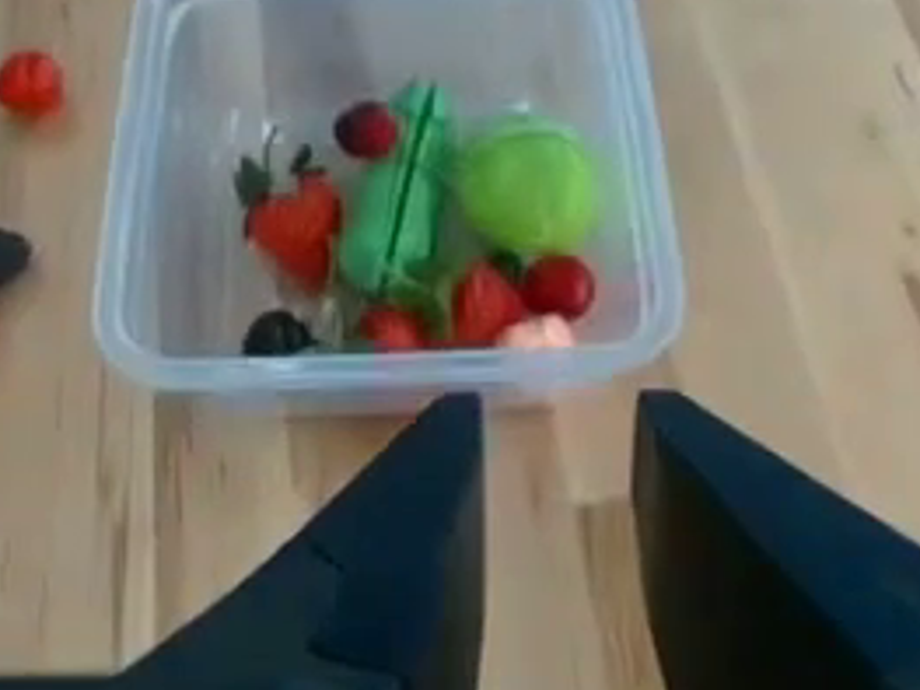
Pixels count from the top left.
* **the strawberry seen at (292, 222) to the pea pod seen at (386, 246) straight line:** 3.7 centimetres
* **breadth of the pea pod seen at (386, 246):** 3.0 centimetres
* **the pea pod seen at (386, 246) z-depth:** 37.0 centimetres
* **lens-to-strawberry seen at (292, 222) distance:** 38.4 centimetres
